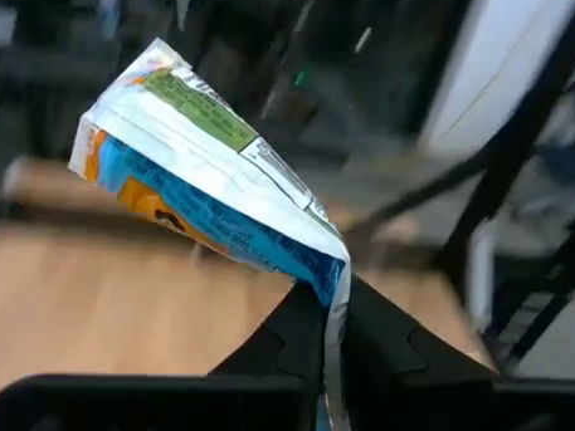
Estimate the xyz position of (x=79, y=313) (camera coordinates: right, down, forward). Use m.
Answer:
(-0.254, 0.120, 0.485)

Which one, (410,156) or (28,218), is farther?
(410,156)

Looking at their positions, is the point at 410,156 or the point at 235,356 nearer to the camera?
the point at 235,356

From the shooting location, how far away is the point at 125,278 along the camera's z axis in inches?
21.61

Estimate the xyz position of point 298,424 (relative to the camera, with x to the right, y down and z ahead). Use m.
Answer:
(0.001, 0.017, 0.033)

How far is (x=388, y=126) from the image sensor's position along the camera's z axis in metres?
3.421

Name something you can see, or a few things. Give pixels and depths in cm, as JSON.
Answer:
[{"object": "blue-and-white granola bar", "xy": [206, 180], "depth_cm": 9.1}]

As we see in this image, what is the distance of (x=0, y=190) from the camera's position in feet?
2.100

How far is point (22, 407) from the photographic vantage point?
0.108 ft

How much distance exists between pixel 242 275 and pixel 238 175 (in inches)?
20.49

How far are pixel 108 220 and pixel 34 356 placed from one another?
10.06 inches

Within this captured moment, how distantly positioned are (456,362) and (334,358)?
28 mm

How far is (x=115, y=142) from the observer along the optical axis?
0.091m

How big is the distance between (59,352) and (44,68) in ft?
2.124

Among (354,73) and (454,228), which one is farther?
(354,73)

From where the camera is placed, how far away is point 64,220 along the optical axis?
61.8 cm

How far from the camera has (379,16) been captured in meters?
3.029

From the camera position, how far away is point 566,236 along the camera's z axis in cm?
74.4
